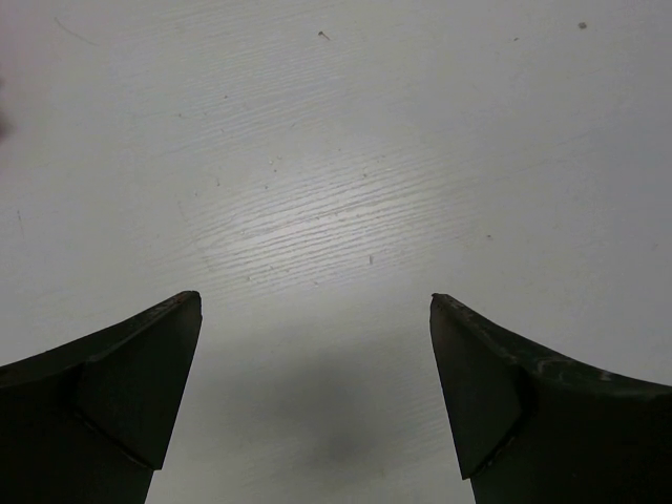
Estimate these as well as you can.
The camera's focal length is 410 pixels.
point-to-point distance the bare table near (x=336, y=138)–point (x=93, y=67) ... 191 millimeters
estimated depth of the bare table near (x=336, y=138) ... 310 millimeters
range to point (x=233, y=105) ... 309 millimeters
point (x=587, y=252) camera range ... 309 millimeters
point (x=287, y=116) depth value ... 310 millimeters
